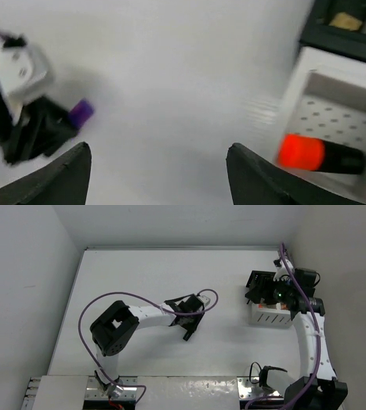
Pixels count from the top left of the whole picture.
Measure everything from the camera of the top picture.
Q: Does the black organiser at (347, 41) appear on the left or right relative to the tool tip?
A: right
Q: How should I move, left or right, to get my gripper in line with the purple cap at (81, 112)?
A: left
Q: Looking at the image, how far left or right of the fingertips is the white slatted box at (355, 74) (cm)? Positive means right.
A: 13.2
